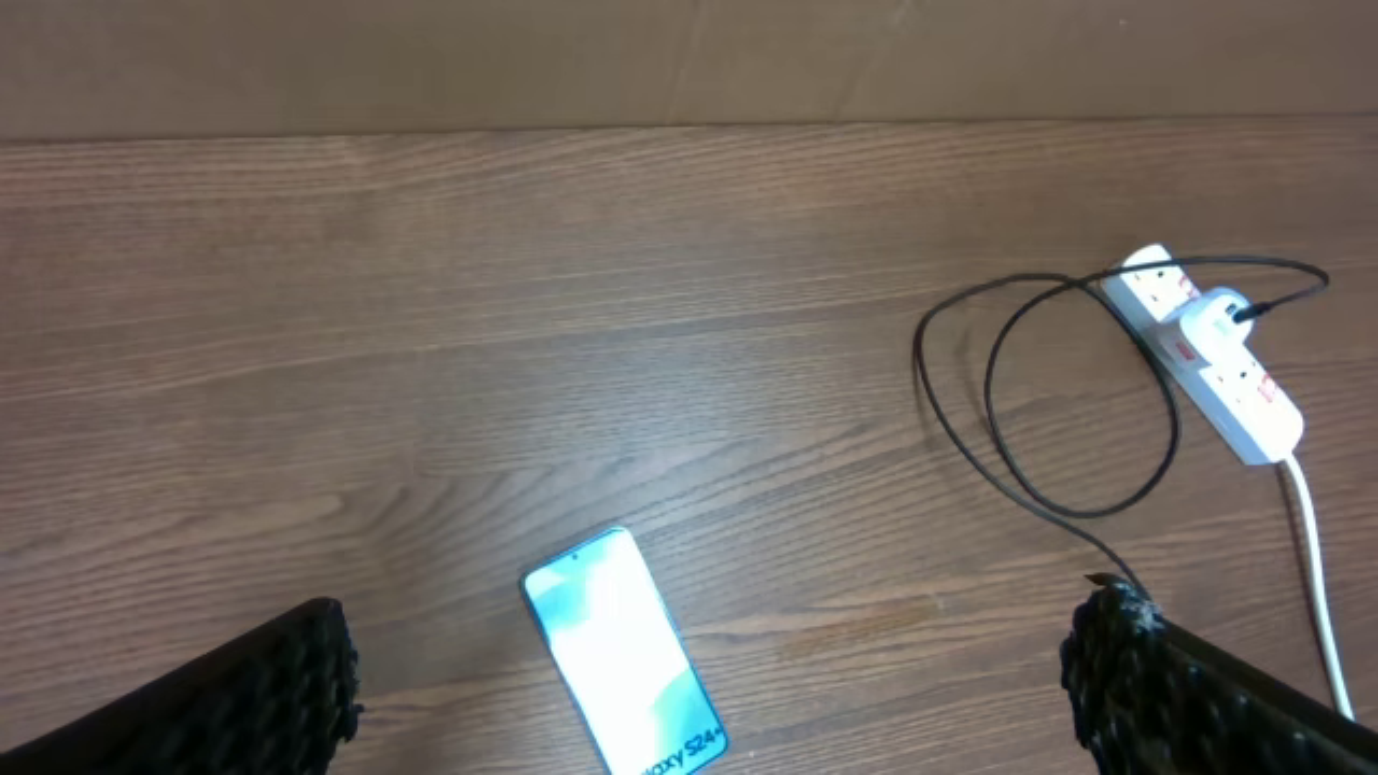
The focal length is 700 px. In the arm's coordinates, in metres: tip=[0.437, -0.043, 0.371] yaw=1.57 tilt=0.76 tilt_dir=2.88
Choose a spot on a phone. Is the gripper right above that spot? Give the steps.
Phone: at (595, 601)
Spot straight below the gripper: (547, 595)
Gap right in the image ≈ 0.030 m
Gap up in the image ≈ -0.004 m
Image right, in the arm's axes = (cos(yaw), sin(yaw)) = (cos(1.57), sin(1.57)) = (0.001, 1.000)
Image up, in the arm's axes = (-sin(yaw), cos(yaw)) = (-1.000, 0.001)
Move = gap right × image right + gap up × image up = 0.030 × (0.001, 1.000) + (-0.004) × (-1.000, 0.001) = (0.004, 0.030) m
Goal = tip + move = (0.437, -0.043) + (0.004, 0.030) = (0.441, -0.013) m
Distance to move = √(0.004² + 0.030²) = 0.030 m
Lined up (within 0.02 m)? 0.030 ≥ 0.02, so no
